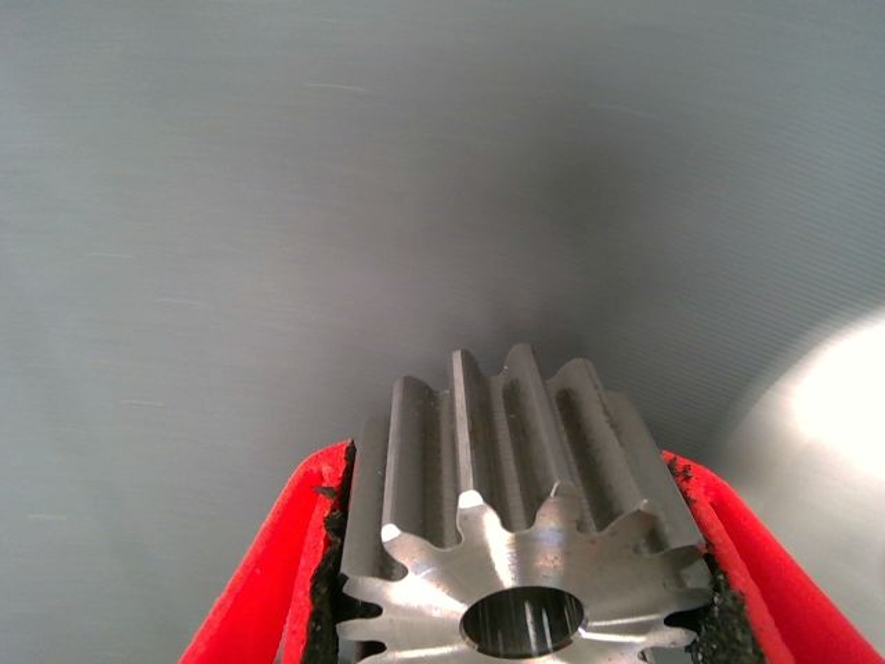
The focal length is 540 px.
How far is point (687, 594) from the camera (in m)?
0.070
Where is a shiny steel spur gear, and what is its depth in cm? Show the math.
Pixel: (523, 531)
Edge pixels: (350, 504), (683, 504)
Size in pixels = 683 - 350 = 333 px
Real size ≈ 4.4 cm
Depth = focal length × real size / size in pixels = 540 × 4.4 / 333 = 7.1 cm
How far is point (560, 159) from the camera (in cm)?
11.6
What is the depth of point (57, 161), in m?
0.120
